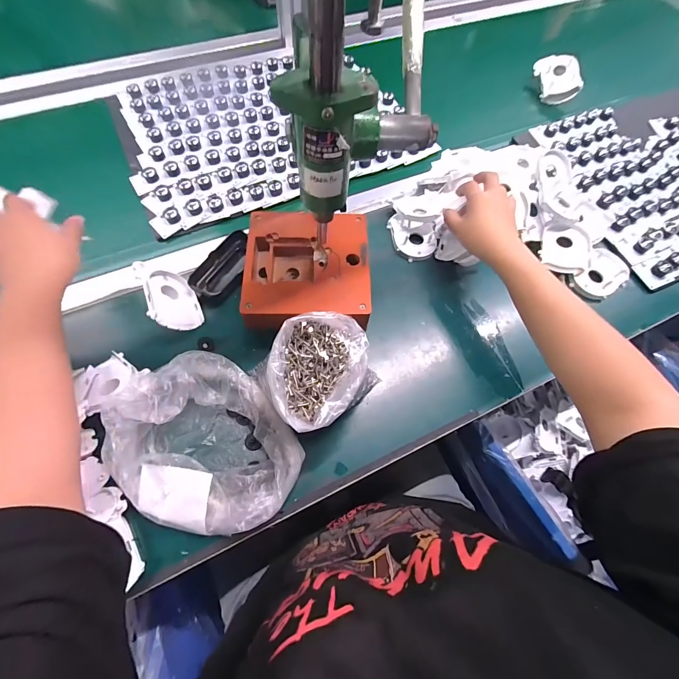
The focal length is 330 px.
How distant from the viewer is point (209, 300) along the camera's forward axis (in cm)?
47.0

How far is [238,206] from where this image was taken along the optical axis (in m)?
0.518

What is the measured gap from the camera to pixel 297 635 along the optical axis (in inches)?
7.86

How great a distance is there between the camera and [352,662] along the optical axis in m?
0.188

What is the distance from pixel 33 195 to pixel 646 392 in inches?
25.43

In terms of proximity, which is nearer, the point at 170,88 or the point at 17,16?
the point at 170,88

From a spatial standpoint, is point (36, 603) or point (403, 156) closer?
point (36, 603)

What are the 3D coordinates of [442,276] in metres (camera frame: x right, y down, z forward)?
(0.157, -0.096, 0.507)

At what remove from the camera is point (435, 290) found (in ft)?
1.613

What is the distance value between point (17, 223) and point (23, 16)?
44.33 inches

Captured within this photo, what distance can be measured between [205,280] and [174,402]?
180 millimetres

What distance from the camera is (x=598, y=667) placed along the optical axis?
0.155m

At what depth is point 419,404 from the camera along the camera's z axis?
0.418 meters

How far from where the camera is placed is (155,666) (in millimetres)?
416

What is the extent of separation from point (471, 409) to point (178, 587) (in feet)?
1.672

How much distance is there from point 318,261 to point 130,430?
0.278 meters

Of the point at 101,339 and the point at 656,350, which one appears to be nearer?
the point at 101,339

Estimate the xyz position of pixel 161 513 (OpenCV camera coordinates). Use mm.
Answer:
(-182, 178, 341)

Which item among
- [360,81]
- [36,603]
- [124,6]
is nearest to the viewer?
[36,603]

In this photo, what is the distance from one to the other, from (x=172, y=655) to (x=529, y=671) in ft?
1.735

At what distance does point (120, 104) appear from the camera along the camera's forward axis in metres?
0.597

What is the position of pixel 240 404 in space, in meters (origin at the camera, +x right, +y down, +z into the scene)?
(-0.113, 0.074, 0.382)

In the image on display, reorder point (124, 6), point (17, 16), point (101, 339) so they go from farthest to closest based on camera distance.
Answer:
1. point (124, 6)
2. point (17, 16)
3. point (101, 339)
